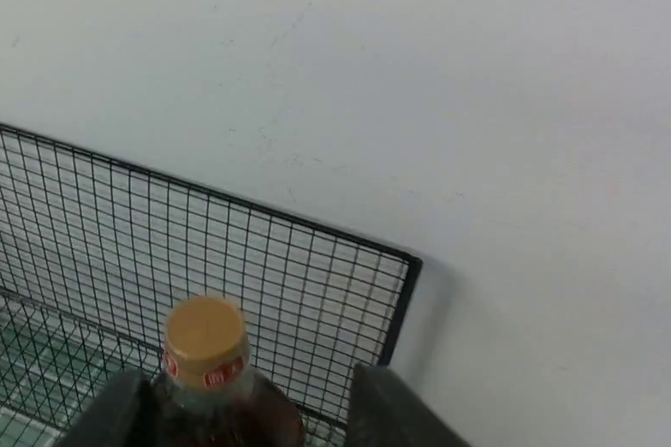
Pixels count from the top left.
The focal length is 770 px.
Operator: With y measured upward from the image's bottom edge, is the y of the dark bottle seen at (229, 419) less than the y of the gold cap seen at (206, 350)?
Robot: Yes
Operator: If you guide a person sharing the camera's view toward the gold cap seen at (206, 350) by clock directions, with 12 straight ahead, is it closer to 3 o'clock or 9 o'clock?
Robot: 9 o'clock
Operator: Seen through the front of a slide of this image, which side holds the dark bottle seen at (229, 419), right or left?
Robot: Left
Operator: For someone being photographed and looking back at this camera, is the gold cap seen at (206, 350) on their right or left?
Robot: Right
